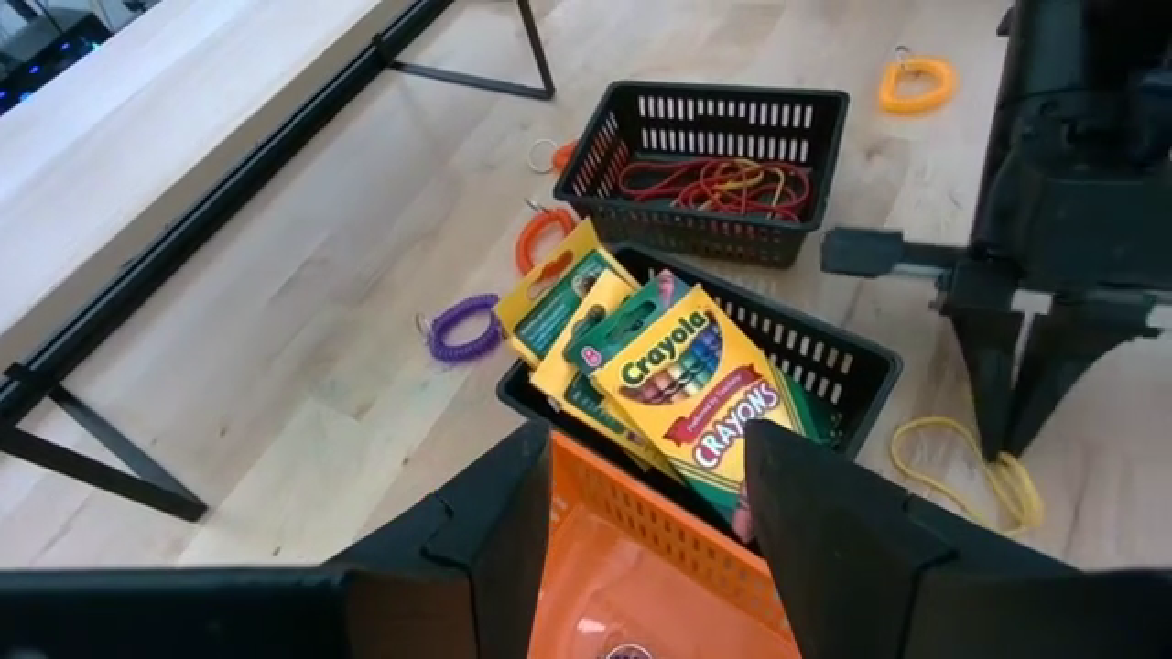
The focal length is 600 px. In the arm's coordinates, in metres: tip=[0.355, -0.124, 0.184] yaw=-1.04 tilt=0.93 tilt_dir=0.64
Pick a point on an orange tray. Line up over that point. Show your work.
Orange tray: at (656, 586)
Going straight down, the gripper lands at: (678, 602)
Error right in the image ≈ -0.009 m
Error up in the image ≈ 0.006 m
Image right, in the arm's axes = (cos(yaw), sin(yaw)) = (cos(-1.04), sin(-1.04)) = (0.506, -0.862)
Image up, in the arm's axes = (-sin(yaw), cos(yaw)) = (0.862, 0.506)
Move = error right × image right + error up × image up = -0.009 × (0.506, -0.862) + 0.006 × (0.862, 0.506) = (0.001, 0.011) m
New position = tip + move = (0.355, -0.124) + (0.001, 0.011) = (0.356, -0.113) m
Length of the move = √(0.001² + 0.011²) = 0.011 m
Lined up to begin with (within 0.02 m)? 0.011 < 0.02, so yes
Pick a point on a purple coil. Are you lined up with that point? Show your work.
Purple coil: at (469, 350)
Going straight down, the gripper lands at: (678, 602)
Error right in the image ≈ -0.116 m
Error up in the image ≈ 0.148 m
Image right, in the arm's axes = (cos(yaw), sin(yaw)) = (cos(-1.04), sin(-1.04)) = (0.506, -0.862)
Image up, in the arm's axes = (-sin(yaw), cos(yaw)) = (0.862, 0.506)
Move = error right × image right + error up × image up = -0.116 × (0.506, -0.862) + 0.148 × (0.862, 0.506) = (0.069, 0.175) m
New position = tip + move = (0.355, -0.124) + (0.069, 0.175) = (0.424, 0.051) m
Length of the move = √(0.069² + 0.175²) = 0.188 m
Lined up (within 0.02 m)? 0.188 ≥ 0.02, so no
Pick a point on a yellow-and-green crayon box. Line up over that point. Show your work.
Yellow-and-green crayon box: at (535, 310)
Going straight down, the gripper lands at: (678, 602)
Error right in the image ≈ -0.057 m
Error up in the image ≈ 0.124 m
Image right, in the arm's axes = (cos(yaw), sin(yaw)) = (cos(-1.04), sin(-1.04)) = (0.506, -0.862)
Image up, in the arm's axes = (-sin(yaw), cos(yaw)) = (0.862, 0.506)
Move = error right × image right + error up × image up = -0.057 × (0.506, -0.862) + 0.124 × (0.862, 0.506) = (0.078, 0.112) m
New position = tip + move = (0.355, -0.124) + (0.078, 0.112) = (0.433, -0.012) m
Length of the move = √(0.078² + 0.112²) = 0.136 m
Lined up to begin with (within 0.02 m)? 0.136 ≥ 0.02, so no
